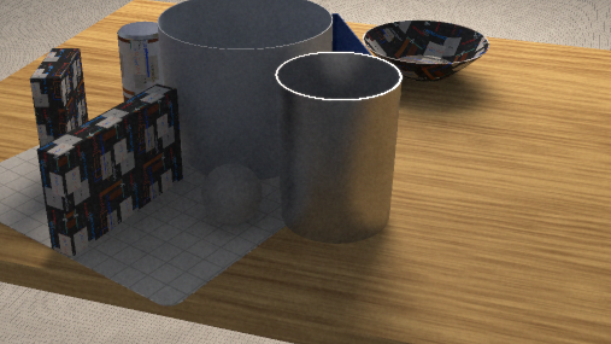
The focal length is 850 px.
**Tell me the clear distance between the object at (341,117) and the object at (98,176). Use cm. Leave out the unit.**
13.3

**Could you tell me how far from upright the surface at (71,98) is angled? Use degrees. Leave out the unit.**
0

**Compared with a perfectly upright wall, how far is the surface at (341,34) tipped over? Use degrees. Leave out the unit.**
0

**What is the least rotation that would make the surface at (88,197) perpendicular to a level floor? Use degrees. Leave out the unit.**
0

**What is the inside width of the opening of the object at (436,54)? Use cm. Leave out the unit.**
19.3

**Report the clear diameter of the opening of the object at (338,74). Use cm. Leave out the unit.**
12.8

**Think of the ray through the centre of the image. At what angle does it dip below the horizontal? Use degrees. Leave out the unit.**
29

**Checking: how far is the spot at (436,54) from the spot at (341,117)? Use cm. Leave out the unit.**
58.6

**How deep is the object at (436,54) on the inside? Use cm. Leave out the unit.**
4.4

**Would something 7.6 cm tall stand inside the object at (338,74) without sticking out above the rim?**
yes

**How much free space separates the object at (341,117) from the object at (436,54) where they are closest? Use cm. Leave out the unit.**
29.4

